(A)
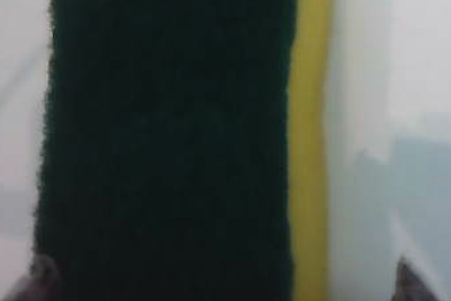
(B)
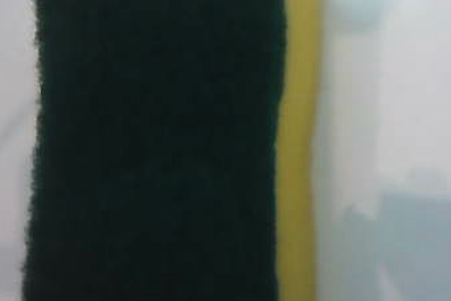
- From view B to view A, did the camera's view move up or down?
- down
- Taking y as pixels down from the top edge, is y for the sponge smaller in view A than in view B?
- yes
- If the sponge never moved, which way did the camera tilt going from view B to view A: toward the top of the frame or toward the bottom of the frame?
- toward the bottom of the frame
